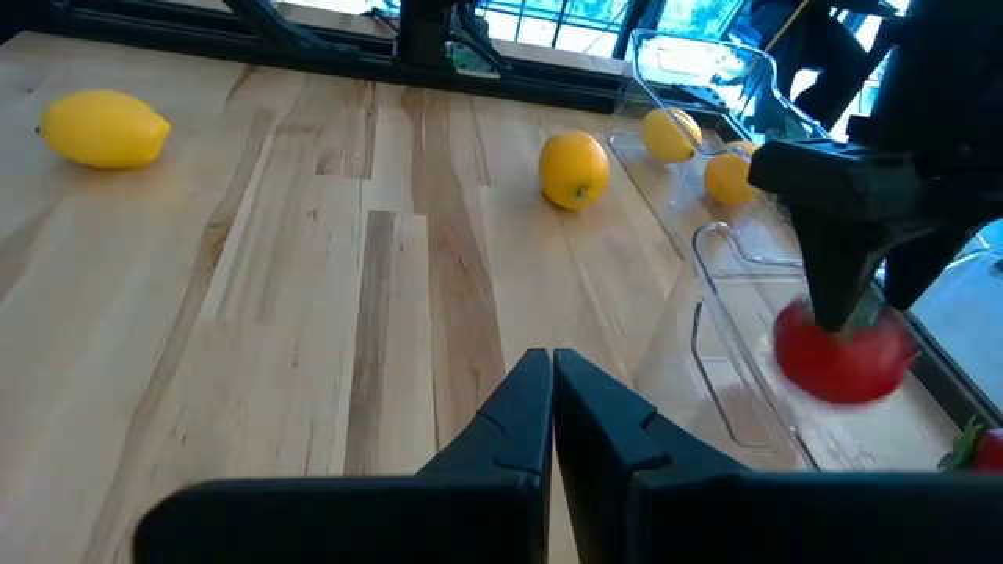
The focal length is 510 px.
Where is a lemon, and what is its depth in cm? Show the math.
Position in the image: (102, 127)
Opposite edges: (96, 167), (112, 92)
Size in the image = sqrt((112 - 96)^2 + (167 - 92)^2) = 77 px
Physical size: about 5.2 cm
Depth = focal length * physical size / size in the image = 510 * 5.2 / 77 = 34.4 cm
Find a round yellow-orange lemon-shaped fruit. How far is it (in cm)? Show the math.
Position in the image: (729, 188)
Opposite edges: (721, 153), (734, 204)
Size in the image = sqrt((734 - 721)^2 + (204 - 153)^2) = 53 px
Physical size: about 5.0 cm
Depth = focal length * physical size / size in the image = 510 * 5.0 / 53 = 48.1 cm
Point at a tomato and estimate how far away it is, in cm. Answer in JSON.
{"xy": [848, 370], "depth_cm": 27.1}
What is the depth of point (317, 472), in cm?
24.2
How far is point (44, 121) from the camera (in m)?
0.329
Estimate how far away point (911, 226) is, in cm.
22.1
